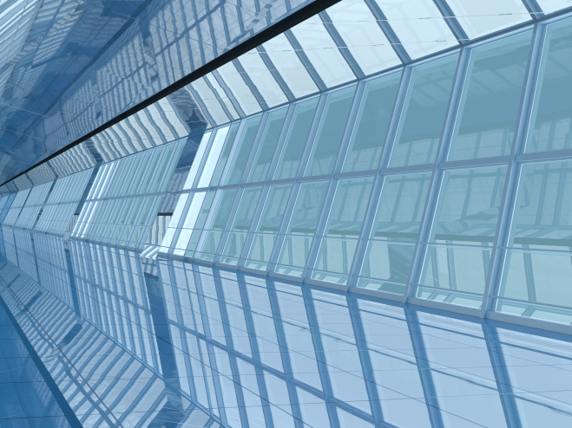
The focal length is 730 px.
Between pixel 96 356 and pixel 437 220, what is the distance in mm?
36984

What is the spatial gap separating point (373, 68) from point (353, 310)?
5890 mm

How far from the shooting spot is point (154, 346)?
7.20 meters

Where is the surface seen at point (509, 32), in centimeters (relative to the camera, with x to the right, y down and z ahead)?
(384, -301, 1229)

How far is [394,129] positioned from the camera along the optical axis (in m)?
15.2

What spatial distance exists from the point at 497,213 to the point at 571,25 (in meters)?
15.3

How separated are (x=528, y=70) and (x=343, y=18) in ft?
12.8

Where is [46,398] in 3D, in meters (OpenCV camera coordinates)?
(-1.46, 1.06, 5.05)

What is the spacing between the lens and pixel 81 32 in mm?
11700

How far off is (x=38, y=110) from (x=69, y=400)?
669 inches

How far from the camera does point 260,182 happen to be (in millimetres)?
20970

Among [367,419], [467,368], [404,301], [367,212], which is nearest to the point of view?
[367,419]

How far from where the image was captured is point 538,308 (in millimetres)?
46177

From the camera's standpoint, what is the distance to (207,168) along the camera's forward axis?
24.6m

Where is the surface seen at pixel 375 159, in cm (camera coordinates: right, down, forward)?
(483, -287, 4061)

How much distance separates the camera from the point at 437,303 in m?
12.1

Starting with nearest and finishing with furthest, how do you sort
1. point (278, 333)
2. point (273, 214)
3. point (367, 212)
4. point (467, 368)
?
point (467, 368), point (278, 333), point (367, 212), point (273, 214)

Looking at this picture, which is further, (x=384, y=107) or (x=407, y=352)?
(x=384, y=107)

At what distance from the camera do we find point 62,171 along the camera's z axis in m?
51.8

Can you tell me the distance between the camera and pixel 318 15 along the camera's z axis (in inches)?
345

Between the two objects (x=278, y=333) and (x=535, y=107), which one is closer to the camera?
(x=278, y=333)

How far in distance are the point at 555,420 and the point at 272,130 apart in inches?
1466
